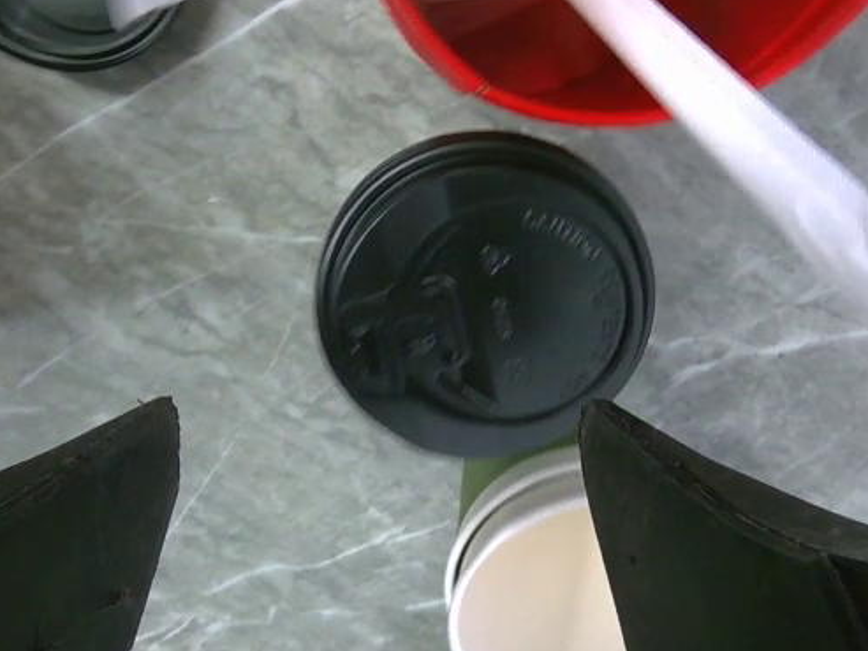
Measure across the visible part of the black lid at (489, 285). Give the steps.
Actual span ~ 8.4 cm
Edge pixels: (354, 397), (612, 186)
Span in the image = sqrt((612 - 354)**2 + (397 - 186)**2) = 333 px
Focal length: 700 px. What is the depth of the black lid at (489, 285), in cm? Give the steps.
Distance from the camera = focal length * actual span / span in the image = 700 * 8.4 / 333 = 17.7 cm
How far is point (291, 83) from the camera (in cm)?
26.8
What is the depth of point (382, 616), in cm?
35.9
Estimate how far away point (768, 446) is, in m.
0.318
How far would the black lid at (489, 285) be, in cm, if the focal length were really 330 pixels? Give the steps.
Distance from the camera = focal length * actual span / span in the image = 330 * 8.4 / 333 = 8.3 cm
